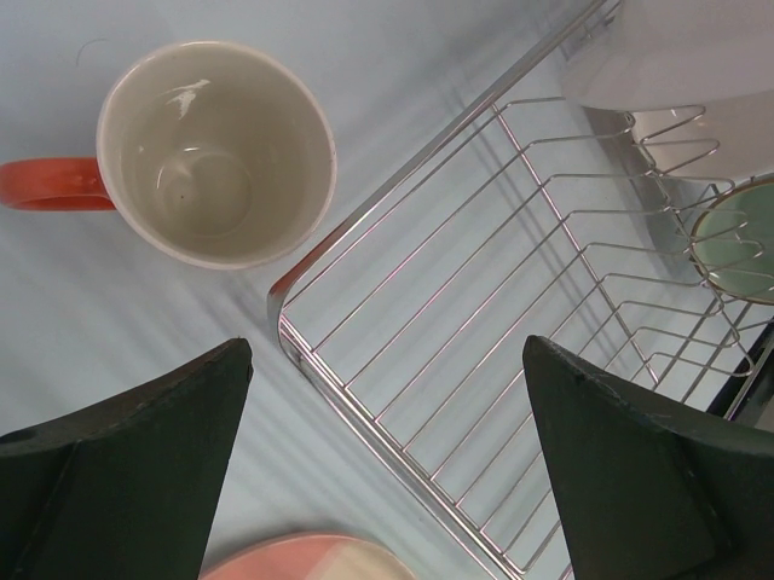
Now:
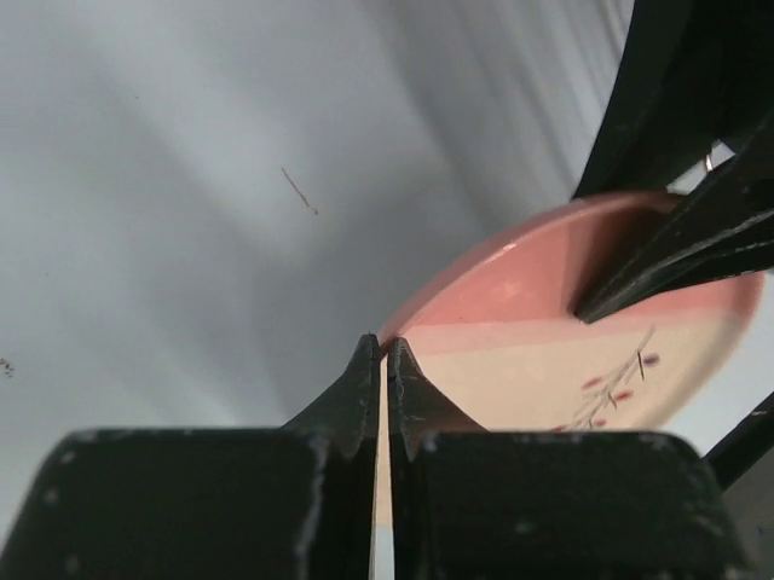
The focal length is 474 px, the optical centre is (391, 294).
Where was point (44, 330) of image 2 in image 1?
out of view
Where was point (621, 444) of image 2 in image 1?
on the gripper
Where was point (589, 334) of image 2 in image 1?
out of view
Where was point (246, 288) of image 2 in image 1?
out of view
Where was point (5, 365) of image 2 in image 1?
out of view
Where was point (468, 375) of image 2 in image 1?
out of view
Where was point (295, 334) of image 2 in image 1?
out of view
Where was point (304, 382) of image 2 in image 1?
out of view
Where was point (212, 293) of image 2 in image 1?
out of view
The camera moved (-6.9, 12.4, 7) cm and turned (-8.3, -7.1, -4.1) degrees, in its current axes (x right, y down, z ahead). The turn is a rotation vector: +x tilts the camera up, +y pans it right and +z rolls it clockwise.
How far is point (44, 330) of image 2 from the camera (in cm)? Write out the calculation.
Match in image 1: out of view, so can't triangulate
Depth by eye ≈ 18.7 cm
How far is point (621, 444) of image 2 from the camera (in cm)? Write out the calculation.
Match in image 1: it moves with the camera, so can't triangulate
Depth by eye ≈ 3.4 cm
